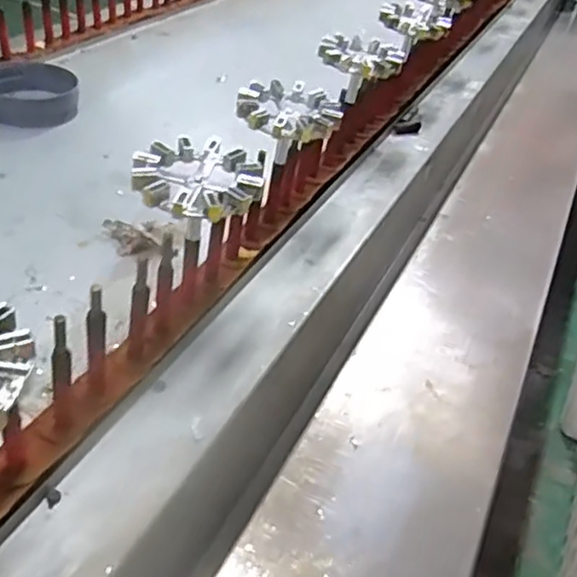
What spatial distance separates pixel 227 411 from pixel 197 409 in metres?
0.029

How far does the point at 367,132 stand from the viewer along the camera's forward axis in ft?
3.646

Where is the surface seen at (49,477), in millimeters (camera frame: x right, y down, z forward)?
(-205, 162, 545)

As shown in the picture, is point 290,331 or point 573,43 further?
point 573,43

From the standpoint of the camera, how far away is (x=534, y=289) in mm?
1180

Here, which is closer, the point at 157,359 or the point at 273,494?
the point at 157,359

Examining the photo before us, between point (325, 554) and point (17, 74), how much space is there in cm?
93.5

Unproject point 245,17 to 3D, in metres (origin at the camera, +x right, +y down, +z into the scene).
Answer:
(-0.113, -0.703, 1.665)

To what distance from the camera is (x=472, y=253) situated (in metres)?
1.237

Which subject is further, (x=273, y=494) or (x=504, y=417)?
(x=504, y=417)

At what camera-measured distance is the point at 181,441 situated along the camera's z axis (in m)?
0.603

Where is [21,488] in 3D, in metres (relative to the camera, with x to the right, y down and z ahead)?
(-0.219, 0.165, 0.524)

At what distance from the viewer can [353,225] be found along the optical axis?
3.040 ft

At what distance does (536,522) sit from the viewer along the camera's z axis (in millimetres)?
1525

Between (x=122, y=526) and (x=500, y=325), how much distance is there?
758mm

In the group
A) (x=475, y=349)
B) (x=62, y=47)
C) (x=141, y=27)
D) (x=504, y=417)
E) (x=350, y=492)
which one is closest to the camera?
(x=350, y=492)

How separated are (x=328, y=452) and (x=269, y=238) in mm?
291

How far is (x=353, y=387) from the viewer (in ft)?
3.053

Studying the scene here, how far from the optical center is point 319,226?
2.999 feet

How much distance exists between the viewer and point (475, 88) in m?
1.380

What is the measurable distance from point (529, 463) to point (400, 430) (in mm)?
977

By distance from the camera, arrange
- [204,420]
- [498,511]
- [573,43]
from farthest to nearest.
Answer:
1. [573,43]
2. [498,511]
3. [204,420]

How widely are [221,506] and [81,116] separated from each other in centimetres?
68.8
